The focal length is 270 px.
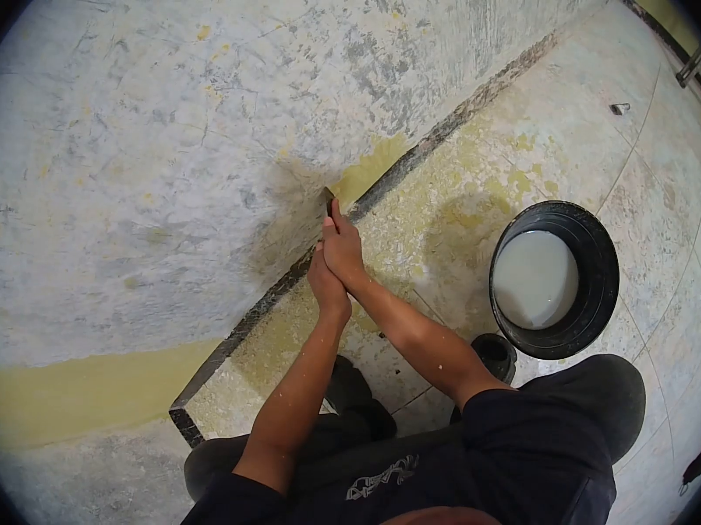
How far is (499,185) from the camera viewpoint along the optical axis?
550 mm

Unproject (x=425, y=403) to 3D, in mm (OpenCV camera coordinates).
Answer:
(183, 347, 578)

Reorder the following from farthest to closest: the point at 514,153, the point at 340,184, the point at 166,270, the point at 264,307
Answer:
the point at 264,307, the point at 514,153, the point at 340,184, the point at 166,270

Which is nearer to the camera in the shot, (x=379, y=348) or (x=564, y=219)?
(x=564, y=219)

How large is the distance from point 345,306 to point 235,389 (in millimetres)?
654

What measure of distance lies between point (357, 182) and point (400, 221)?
17.0 centimetres

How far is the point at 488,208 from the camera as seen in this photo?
55.7 centimetres

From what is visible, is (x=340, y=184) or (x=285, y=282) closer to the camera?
(x=340, y=184)

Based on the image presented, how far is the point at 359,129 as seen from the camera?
375 mm

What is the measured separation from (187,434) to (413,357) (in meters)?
1.091

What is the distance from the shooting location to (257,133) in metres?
0.269

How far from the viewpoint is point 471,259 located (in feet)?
1.858

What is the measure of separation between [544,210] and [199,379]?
1088mm

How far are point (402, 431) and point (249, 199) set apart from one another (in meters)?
0.639

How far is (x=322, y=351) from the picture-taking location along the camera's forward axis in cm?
38.1

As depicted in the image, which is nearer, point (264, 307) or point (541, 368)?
point (541, 368)

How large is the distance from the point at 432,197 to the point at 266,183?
402mm

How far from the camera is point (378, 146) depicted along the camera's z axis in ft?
1.463

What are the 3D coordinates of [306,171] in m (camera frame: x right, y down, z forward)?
(-0.067, -0.137, 0.384)

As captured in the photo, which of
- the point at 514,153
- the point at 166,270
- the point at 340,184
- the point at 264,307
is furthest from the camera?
the point at 264,307

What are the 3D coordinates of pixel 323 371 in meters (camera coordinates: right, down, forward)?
(-0.040, 0.162, 0.377)

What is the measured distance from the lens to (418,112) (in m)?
0.429

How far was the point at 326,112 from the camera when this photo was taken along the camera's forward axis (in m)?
0.307
